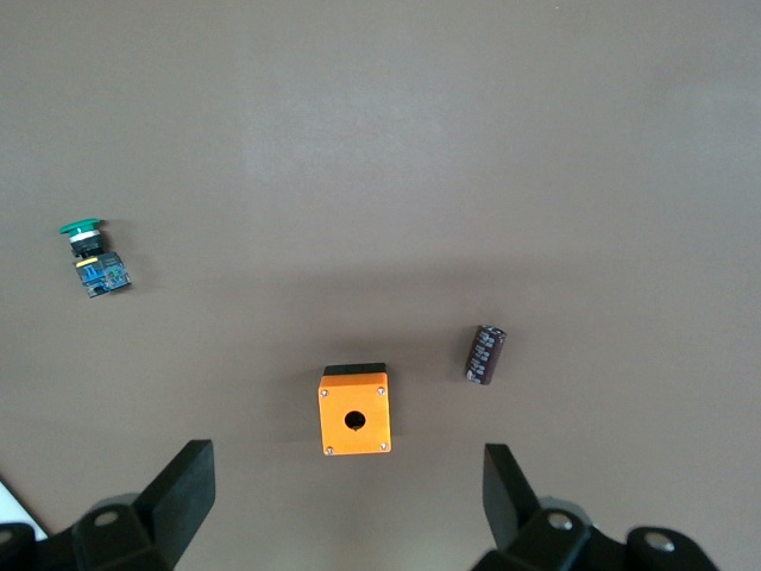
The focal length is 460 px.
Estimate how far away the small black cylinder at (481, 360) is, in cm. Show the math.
True size: about 6.7 cm
Opposite edges: (473, 382), (494, 326)
Size in pixels = sqrt((494 - 473)^2 + (382 - 326)^2) = 60 px
Distance = focal length * true size / size in pixels = 460 * 6.7 / 60 = 51.4 cm
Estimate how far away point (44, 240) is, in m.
0.503
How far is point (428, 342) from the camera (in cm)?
53.4
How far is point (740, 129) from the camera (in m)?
0.491
